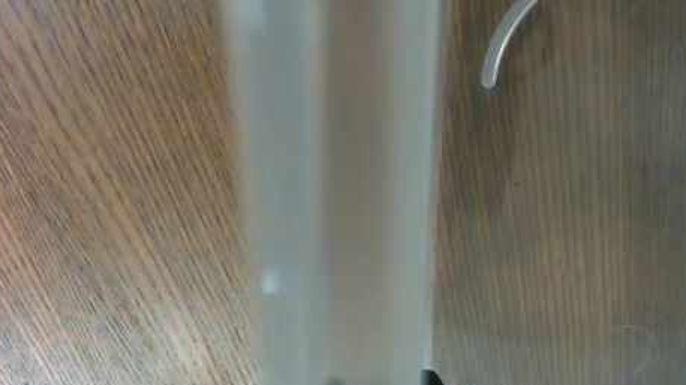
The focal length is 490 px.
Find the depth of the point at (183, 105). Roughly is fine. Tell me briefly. 12 cm, roughly.
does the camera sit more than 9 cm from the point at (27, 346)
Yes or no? yes
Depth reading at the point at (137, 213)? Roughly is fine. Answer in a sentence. I'd estimate 14 cm.
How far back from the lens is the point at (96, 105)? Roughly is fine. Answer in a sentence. That's 13 cm.
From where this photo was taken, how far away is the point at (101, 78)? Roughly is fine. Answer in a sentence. Its depth is about 12 cm.
